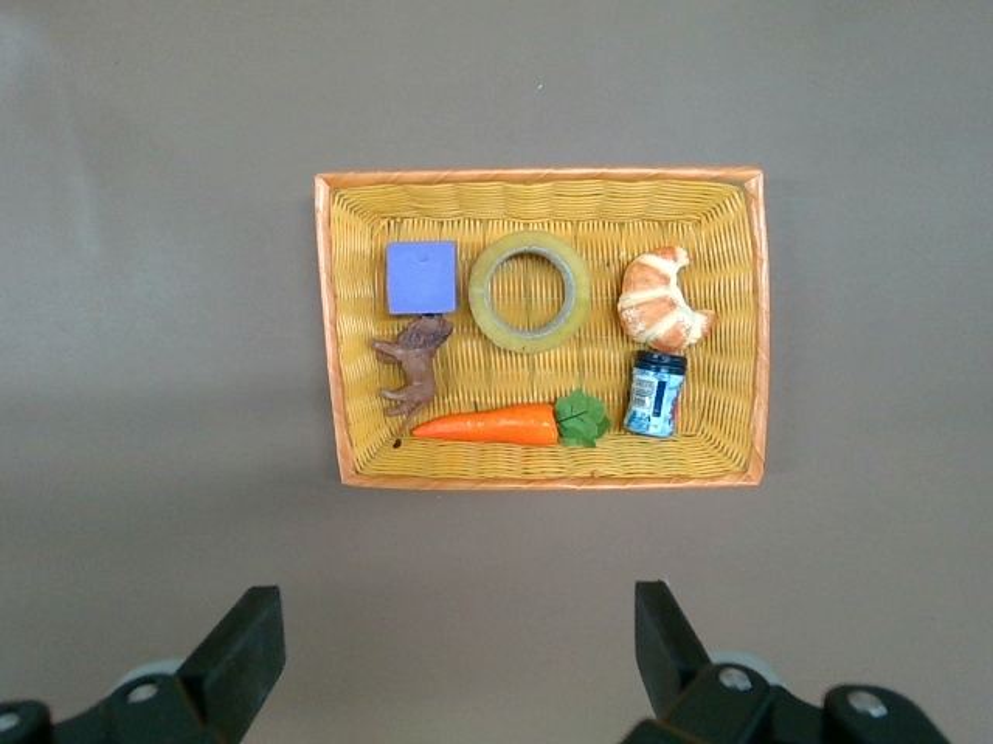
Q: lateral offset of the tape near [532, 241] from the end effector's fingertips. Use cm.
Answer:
right 4.6 cm
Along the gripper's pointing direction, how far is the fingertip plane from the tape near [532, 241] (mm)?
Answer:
420 mm
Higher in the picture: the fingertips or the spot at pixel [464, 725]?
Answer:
the fingertips
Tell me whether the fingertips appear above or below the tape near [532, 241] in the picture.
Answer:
below
